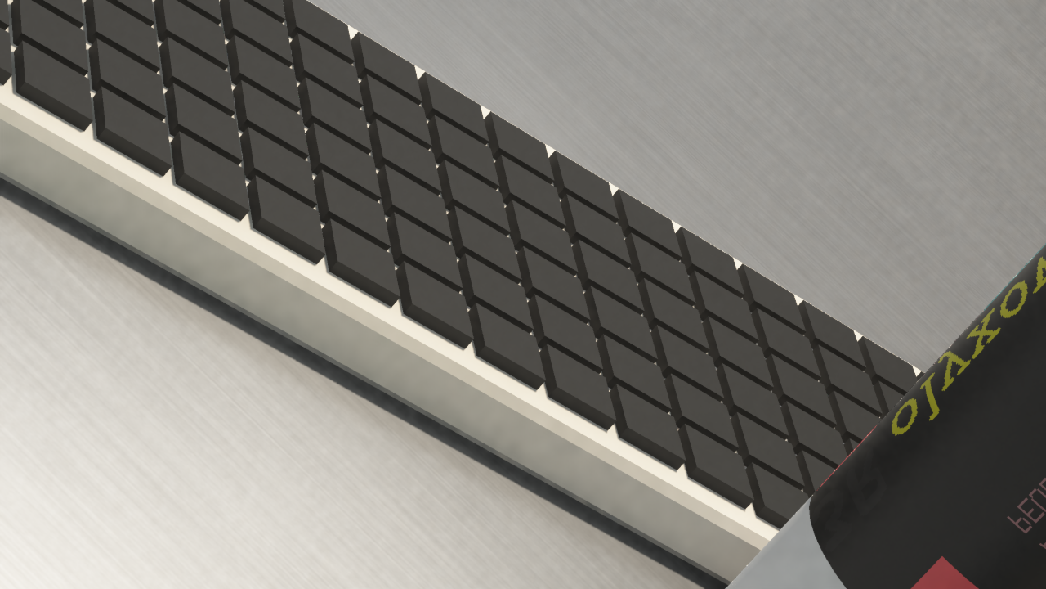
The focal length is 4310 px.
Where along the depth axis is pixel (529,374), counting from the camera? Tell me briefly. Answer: Roughly 35.1 inches.
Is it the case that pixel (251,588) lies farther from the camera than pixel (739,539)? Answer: nope
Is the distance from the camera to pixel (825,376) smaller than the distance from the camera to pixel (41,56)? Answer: nope
